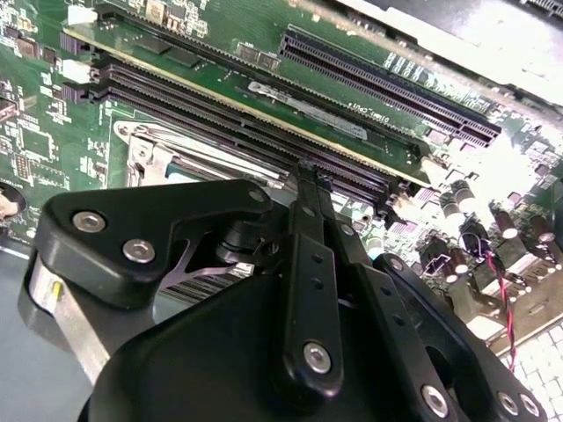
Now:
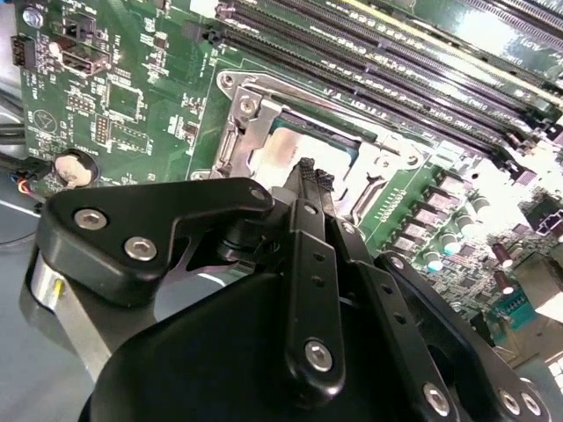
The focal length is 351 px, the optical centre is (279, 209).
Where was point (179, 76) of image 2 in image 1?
[81, 123]
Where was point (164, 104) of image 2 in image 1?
[73, 146]
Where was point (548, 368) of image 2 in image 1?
hidden
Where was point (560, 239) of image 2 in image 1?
[448, 280]
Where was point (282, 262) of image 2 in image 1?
on the gripper
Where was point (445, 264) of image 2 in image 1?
hidden
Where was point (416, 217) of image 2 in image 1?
hidden
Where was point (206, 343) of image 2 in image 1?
on the gripper
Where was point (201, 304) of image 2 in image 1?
on the gripper
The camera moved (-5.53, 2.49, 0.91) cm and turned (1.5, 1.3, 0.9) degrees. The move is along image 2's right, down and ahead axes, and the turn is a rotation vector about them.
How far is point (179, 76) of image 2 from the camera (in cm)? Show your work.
Match in image 1: (81, 123)
Lens distortion: small
Without the rotation = (81, 123) rotated by (-1.5, -1.3, -0.9) degrees = (70, 135)
Shift in x = 70 − 179 = -109 px
Pixels from centre = 70 − 279 = -209 px
Depth = (focal length × move right − pixels from centre × move ahead) ÷ shift = (351 × (-5.53) − (-209) × 0.91) ÷ (-109) = (-1941.03 − (-190.19)) ÷ (-109) = -1750.84 ÷ (-109) = 16.1 cm
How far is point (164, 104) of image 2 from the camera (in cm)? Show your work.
Match in image 1: (73, 146)
Lens distortion: small
Without the rotation = (73, 146) rotated by (-1.5, -1.3, -0.9) degrees = (62, 158)
Shift in x = 62 − 164 = -102 px
Pixels from centre = 62 − 279 = -217 px
Depth = (focal length × move right − pixels from centre × move ahead) ÷ shift = (351 × (-5.53) − (-217) × 0.91) ÷ (-102) = (-1941.03 − (-197.47)) ÷ (-102) = -1743.56 ÷ (-102) = 17.1 cm
